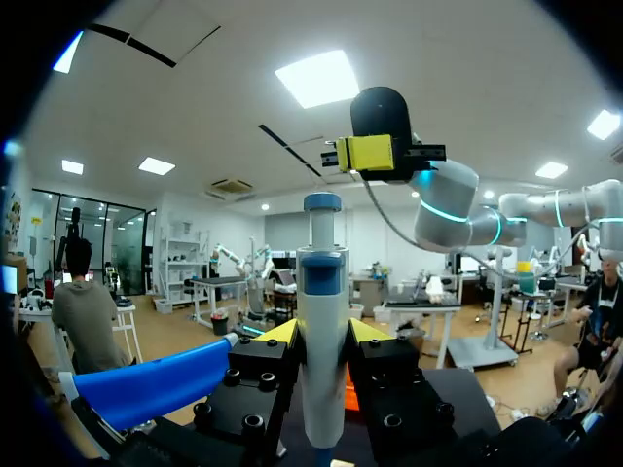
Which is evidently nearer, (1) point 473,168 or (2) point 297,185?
(1) point 473,168

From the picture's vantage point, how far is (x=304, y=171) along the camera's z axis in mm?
3420

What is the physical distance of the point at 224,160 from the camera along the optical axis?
277.4 centimetres

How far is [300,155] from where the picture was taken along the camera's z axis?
111.17 inches

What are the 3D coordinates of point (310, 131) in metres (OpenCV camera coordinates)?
(-0.135, -1.340, 2.227)

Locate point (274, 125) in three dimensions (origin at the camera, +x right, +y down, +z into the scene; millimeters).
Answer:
(-543, -1349, 2058)

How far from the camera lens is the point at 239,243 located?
221.00 inches

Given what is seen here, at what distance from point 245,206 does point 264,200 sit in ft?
2.89

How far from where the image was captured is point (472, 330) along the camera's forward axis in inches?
93.31

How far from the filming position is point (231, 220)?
17.677 ft

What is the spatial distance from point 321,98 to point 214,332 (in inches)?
125.15

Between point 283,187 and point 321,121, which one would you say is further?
point 283,187

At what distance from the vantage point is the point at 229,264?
5.16m

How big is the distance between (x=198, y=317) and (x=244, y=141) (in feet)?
9.26

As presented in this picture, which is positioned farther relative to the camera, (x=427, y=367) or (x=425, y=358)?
(x=425, y=358)

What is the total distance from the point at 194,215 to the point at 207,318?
2.58m

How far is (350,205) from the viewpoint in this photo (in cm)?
527.9

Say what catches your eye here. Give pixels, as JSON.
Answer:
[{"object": "pipette", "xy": [321, 292]}]
